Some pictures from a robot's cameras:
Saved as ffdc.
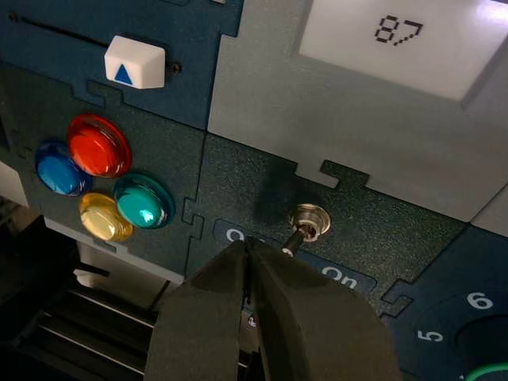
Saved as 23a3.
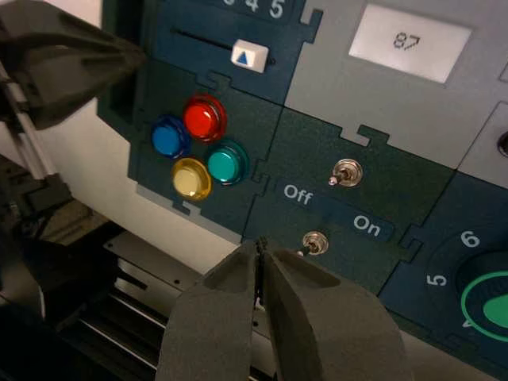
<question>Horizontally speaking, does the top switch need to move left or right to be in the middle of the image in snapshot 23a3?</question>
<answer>Left</answer>
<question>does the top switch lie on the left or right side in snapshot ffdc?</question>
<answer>Left</answer>
